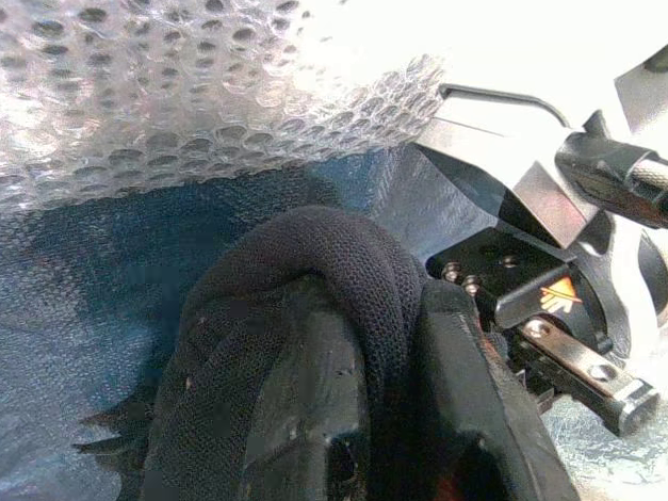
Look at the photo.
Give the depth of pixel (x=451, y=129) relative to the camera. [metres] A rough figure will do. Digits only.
0.12
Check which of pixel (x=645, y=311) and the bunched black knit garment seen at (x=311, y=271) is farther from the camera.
pixel (x=645, y=311)
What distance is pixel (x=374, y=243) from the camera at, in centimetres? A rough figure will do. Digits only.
8
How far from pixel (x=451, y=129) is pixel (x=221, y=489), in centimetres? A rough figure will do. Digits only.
10
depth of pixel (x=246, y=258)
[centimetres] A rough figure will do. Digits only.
11
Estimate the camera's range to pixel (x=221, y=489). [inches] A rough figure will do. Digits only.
4
